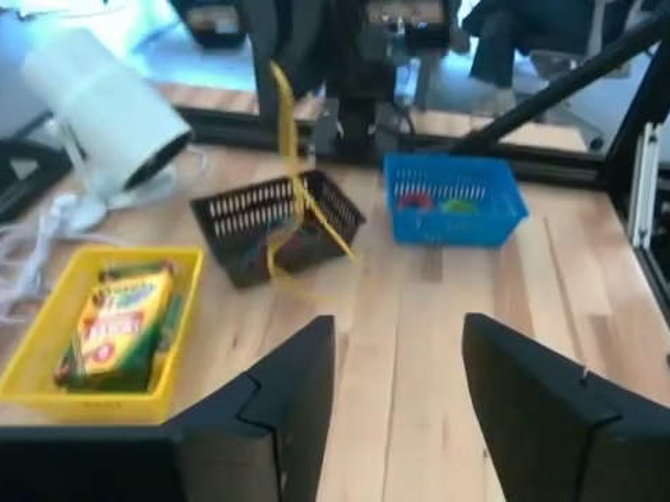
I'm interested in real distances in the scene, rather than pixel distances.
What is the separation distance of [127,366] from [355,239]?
27.2cm

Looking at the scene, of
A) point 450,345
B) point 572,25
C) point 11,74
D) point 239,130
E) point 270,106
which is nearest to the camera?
point 270,106

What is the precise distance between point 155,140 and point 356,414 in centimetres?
35.2

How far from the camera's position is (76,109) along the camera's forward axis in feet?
1.57

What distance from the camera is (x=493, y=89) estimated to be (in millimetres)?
2381

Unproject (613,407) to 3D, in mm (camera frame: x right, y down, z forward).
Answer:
(39, 22, 60)

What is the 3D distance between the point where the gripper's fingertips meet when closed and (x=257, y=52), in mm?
212

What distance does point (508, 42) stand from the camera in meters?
2.01

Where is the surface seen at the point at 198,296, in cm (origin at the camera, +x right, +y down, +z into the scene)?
(-13.4, 4.5, 45.5)

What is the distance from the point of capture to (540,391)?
2.66 inches

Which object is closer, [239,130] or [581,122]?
[239,130]

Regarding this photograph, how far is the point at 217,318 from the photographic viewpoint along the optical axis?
438 millimetres

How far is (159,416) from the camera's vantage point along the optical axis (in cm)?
35.1

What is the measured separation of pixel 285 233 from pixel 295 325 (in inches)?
4.91

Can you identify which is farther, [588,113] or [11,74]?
[11,74]

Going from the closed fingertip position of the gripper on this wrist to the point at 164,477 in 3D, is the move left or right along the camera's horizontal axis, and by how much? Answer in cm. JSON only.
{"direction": "left", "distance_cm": 3.0}

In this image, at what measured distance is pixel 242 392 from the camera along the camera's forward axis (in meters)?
0.07

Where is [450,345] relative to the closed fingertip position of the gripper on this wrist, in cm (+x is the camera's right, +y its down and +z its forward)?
(9.2, 6.8, 31.0)

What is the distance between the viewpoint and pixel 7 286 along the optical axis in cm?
45.5

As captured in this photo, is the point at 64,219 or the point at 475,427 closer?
the point at 475,427

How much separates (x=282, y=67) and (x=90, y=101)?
31.7cm

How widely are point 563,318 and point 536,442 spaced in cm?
42.4

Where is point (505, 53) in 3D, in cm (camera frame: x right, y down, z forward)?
(81.5, -94.1, 210.4)

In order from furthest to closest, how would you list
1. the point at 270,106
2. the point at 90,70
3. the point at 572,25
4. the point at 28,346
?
the point at 572,25 > the point at 90,70 > the point at 28,346 > the point at 270,106

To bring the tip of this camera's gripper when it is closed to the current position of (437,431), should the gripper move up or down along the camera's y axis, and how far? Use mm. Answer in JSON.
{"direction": "down", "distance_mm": 125}

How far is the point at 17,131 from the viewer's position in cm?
229.5

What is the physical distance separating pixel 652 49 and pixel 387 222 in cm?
36.0
